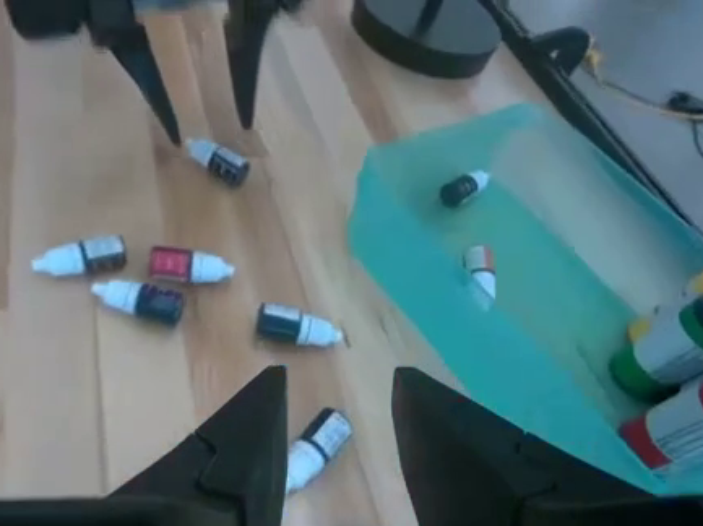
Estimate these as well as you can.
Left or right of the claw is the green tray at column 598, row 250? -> right
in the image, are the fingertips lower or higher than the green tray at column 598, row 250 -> lower
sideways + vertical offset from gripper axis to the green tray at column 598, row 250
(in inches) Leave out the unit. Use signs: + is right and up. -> 8.9, -2.1
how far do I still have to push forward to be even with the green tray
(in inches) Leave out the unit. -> 11.6
